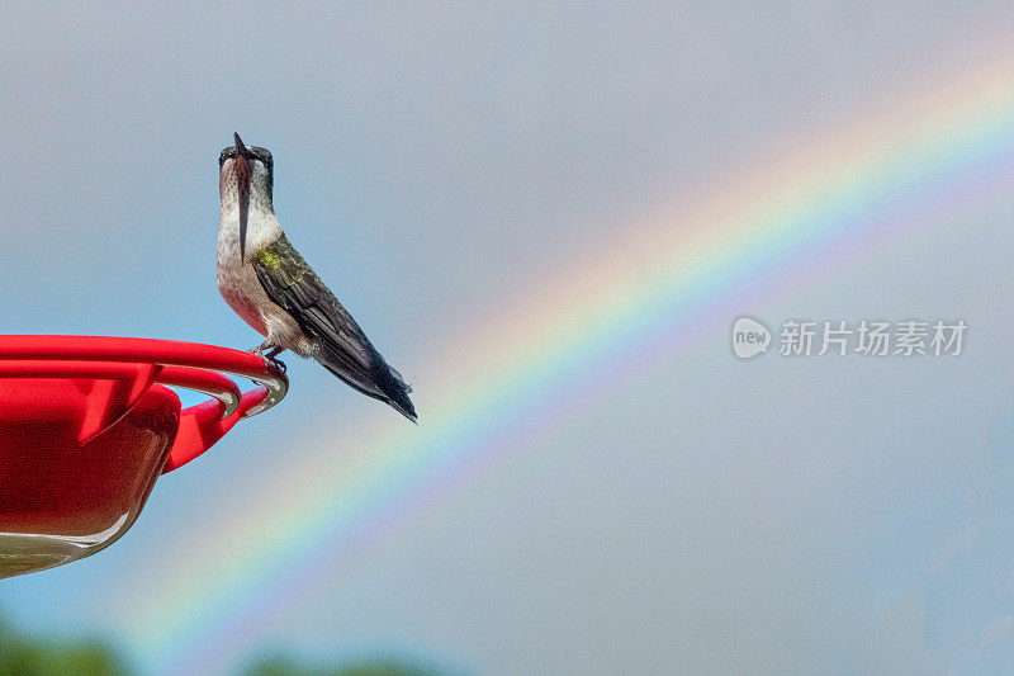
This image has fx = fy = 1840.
What's the depth of the hummingbird in this frame?
A) 0.202 m B) 0.398 m
Answer:
B
